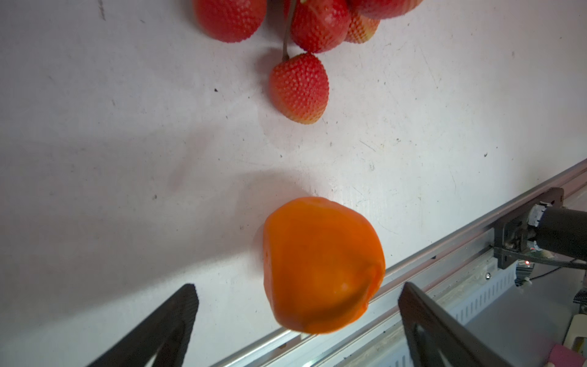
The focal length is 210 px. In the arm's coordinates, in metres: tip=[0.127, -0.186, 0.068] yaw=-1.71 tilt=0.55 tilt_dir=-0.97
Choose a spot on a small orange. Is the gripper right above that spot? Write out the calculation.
Small orange: pixel (323, 260)
Where the gripper would land: (292, 298)
Error right in the image ≈ 0.014 m
Error up in the image ≈ 0.015 m
Image right, in the arm's axes = (cos(yaw), sin(yaw)) = (cos(-1.71), sin(-1.71)) = (-0.139, -0.990)
Image up, in the arm's axes = (-sin(yaw), cos(yaw)) = (0.990, -0.139)
Move = error right × image right + error up × image up = 0.014 × (-0.139, -0.990) + 0.015 × (0.990, -0.139) = (0.013, -0.016) m
Goal = tip + move = (0.127, -0.186) + (0.013, -0.016) = (0.140, -0.202) m
Length of the move = √(0.013² + (-0.016)²) = 0.021 m
Lined up (within 0.02 m)? 0.021 ≥ 0.02, so no
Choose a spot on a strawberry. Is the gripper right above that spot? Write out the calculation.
Strawberry: pixel (229, 19)
Where the gripper would land: (292, 298)
Error right in the image ≈ -0.019 m
Error up in the image ≈ 0.124 m
Image right, in the arm's axes = (cos(yaw), sin(yaw)) = (cos(-1.71), sin(-1.71)) = (-0.139, -0.990)
Image up, in the arm's axes = (-sin(yaw), cos(yaw)) = (0.990, -0.139)
Move = error right × image right + error up × image up = -0.019 × (-0.139, -0.990) + 0.124 × (0.990, -0.139) = (0.125, 0.002) m
Goal = tip + move = (0.127, -0.186) + (0.125, 0.002) = (0.252, -0.184) m
Length of the move = √(0.125² + 0.002²) = 0.125 m
Lined up (within 0.02 m)? 0.125 ≥ 0.02, so no
